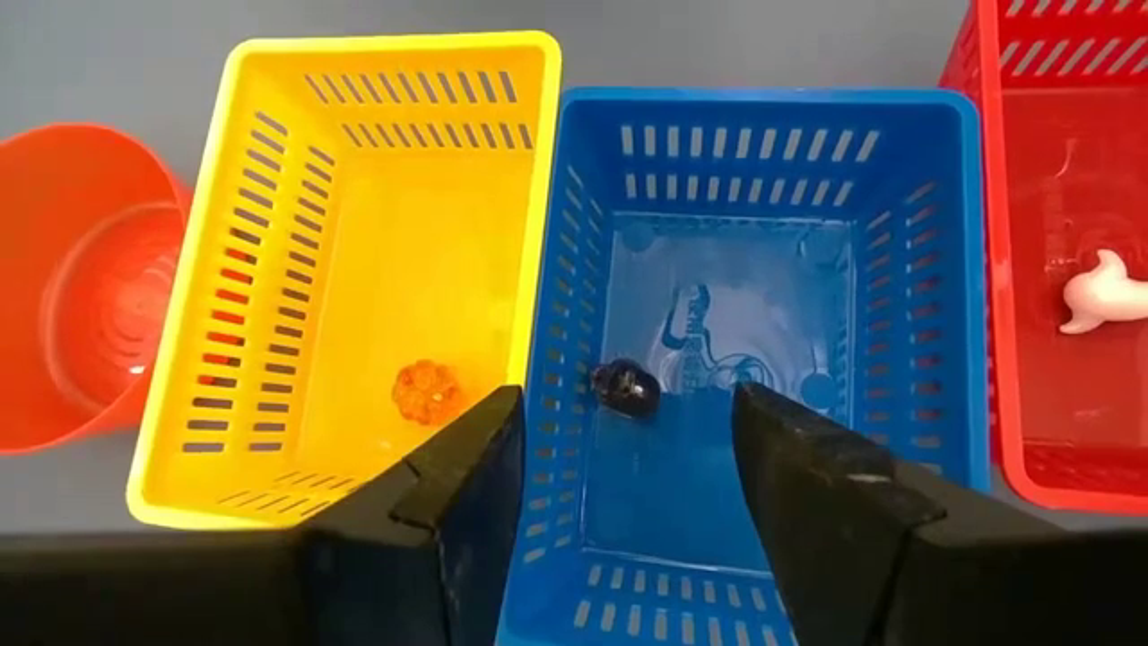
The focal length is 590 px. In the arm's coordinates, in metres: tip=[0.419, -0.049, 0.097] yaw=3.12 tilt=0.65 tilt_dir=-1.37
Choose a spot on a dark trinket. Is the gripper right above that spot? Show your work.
Dark trinket: pixel (626, 388)
Going straight down, the gripper lands at: (647, 452)
Offset right in the image ≈ -0.004 m
Offset up in the image ≈ 0.020 m
Image right, in the arm's axes = (cos(yaw), sin(yaw)) = (cos(3.12), sin(3.12)) = (-1.000, 0.022)
Image up, in the arm's axes = (-sin(yaw), cos(yaw)) = (-0.022, -1.000)
Move = offset right × image right + offset up × image up = -0.004 × (-1.000, 0.022) + 0.020 × (-0.022, -1.000) = (0.004, -0.020) m
Goal = tip + move = (0.419, -0.049) + (0.004, -0.020) = (0.423, -0.069) m
Distance to move = √(0.004² + (-0.020)²) = 0.02040 m
Lined up (within 0.02 m)? 0.02040 ≥ 0.02, so no
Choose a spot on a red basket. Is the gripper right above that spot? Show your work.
Red basket: pixel (1077, 413)
Going straight down, the gripper lands at: (647, 452)
Offset right in the image ≈ 0.133 m
Offset up in the image ≈ 0.011 m
Image right, in the arm's axes = (cos(yaw), sin(yaw)) = (cos(3.12), sin(3.12)) = (-1.000, 0.022)
Image up, in the arm's axes = (-sin(yaw), cos(yaw)) = (-0.022, -1.000)
Move = offset right × image right + offset up × image up = 0.133 × (-1.000, 0.022) + 0.011 × (-0.022, -1.000) = (-0.133, -0.008) m
Goal = tip + move = (0.419, -0.049) + (-0.133, -0.008) = (0.286, -0.057) m
Distance to move = √((-0.133)² + (-0.008)²) = 0.133 m
Lined up (within 0.02 m)? 0.133 ≥ 0.02, so no
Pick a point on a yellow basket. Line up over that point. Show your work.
Yellow basket: pixel (359, 270)
Going straight down, the gripper lands at: (647, 452)
Offset right in the image ≈ -0.110 m
Offset up in the image ≈ 0.071 m
Image right, in the arm's axes = (cos(yaw), sin(yaw)) = (cos(3.12), sin(3.12)) = (-1.000, 0.022)
Image up, in the arm's axes = (-sin(yaw), cos(yaw)) = (-0.022, -1.000)
Move = offset right × image right + offset up × image up = -0.110 × (-1.000, 0.022) + 0.071 × (-0.022, -1.000) = (0.108, -0.073) m
Goal = tip + move = (0.419, -0.049) + (0.108, -0.073) = (0.527, -0.122) m
Distance to move = √(0.108² + (-0.073)²) = 0.130 m
Lined up to begin with (within 0.02 m)? 0.130 ≥ 0.02, so no
